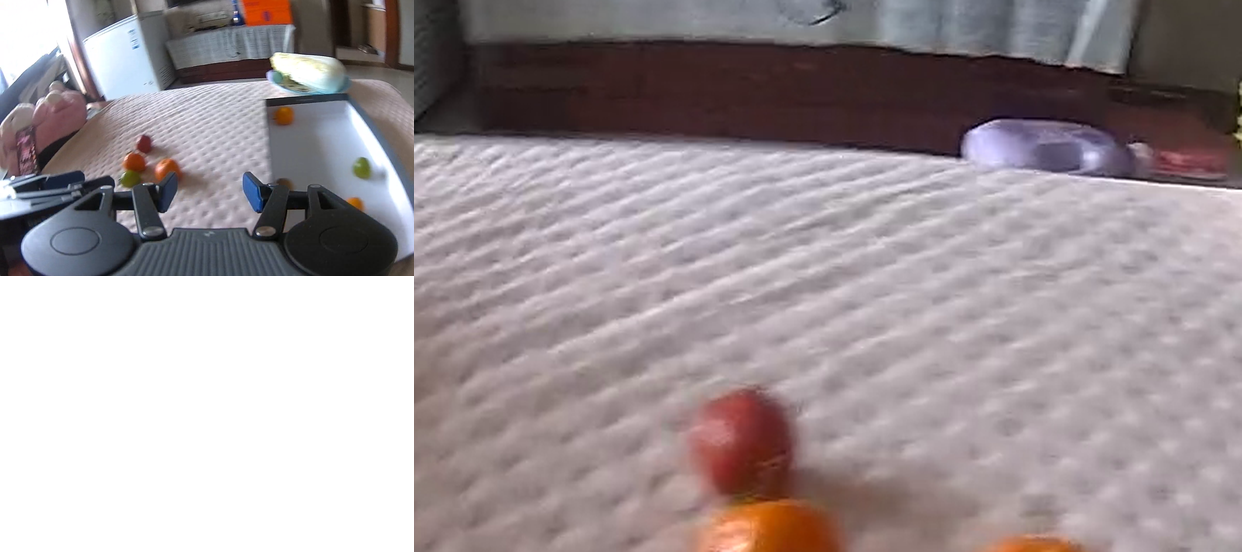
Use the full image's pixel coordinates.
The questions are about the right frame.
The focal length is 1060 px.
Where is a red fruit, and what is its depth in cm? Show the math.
Location: (743, 439)
Opposite edges: (688, 444), (796, 444)
Apparent span = 796 - 688 = 108 px
Physical span: about 3.2 cm
Distance = focal length * physical span / apparent span = 1060 * 3.2 / 108 = 31.4 cm
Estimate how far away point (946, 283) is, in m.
0.458
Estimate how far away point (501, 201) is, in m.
0.495
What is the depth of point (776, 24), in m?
1.728
